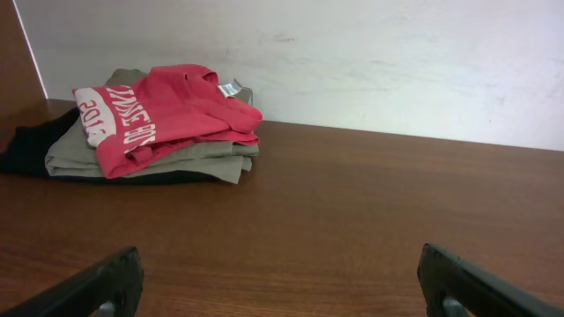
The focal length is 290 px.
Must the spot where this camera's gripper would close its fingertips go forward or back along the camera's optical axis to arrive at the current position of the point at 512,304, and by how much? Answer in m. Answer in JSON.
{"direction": "back", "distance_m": 0.037}

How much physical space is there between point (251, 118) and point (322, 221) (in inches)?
7.44

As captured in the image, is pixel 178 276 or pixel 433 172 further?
pixel 433 172

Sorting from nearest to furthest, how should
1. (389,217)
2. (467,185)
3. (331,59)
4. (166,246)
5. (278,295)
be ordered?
1. (278,295)
2. (166,246)
3. (389,217)
4. (467,185)
5. (331,59)

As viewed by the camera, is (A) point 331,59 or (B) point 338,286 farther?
(A) point 331,59

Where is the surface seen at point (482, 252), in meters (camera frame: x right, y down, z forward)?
(0.231, 0.108, 0.329)

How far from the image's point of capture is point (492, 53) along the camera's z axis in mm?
510

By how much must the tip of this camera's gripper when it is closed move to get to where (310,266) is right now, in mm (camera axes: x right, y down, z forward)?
(29, 79, 204)

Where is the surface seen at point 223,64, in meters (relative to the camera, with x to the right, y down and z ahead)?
(-0.123, -0.192, 0.580)

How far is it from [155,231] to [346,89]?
43.0 cm

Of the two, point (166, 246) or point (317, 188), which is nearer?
point (166, 246)

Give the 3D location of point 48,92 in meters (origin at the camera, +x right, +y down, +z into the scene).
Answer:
(-0.546, -0.157, 0.658)

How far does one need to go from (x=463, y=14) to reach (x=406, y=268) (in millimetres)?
446

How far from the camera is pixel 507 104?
1.802ft

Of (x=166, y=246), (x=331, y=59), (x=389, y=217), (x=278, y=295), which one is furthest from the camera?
(x=331, y=59)

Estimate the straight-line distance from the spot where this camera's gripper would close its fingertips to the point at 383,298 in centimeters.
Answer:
22.5

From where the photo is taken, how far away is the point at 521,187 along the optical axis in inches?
17.93

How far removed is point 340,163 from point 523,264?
0.27 meters

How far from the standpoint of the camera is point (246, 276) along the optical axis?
28.6 centimetres

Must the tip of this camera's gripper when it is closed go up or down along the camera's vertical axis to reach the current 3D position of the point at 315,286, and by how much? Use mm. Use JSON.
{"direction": "down", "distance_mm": 91}

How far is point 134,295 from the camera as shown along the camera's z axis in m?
0.09

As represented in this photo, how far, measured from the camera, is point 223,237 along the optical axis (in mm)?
329

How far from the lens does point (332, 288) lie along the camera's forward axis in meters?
0.28

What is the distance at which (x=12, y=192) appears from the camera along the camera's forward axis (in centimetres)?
37.6

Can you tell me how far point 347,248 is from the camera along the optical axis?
0.32 metres

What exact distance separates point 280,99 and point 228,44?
0.15m

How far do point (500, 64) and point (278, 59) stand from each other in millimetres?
410
